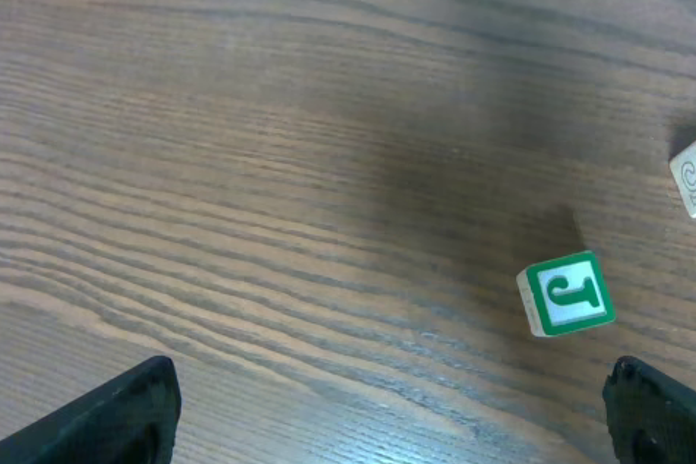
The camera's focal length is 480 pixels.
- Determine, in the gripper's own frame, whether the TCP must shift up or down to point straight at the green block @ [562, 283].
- Down
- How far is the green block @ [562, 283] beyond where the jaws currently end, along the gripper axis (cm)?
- 9.4 centimeters
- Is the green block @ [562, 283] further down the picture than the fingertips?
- No
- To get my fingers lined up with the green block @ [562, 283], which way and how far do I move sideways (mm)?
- Right: 73 millimeters
